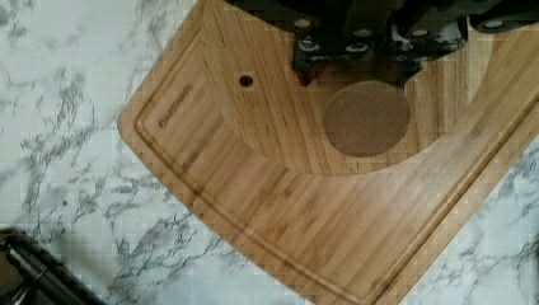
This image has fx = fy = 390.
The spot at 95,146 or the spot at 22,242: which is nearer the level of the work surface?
The spot at 95,146.

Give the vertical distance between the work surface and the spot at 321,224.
About 1.5 centimeters.

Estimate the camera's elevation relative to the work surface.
About 34.5 centimeters.

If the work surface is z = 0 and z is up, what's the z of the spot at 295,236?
About 1.5 centimeters.

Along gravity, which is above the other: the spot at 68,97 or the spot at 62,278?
The spot at 62,278.

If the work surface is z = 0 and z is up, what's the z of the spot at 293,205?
About 1.5 centimeters.

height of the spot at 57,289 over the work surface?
About 8.4 centimeters.

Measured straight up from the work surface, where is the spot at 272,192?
About 1.5 centimeters.

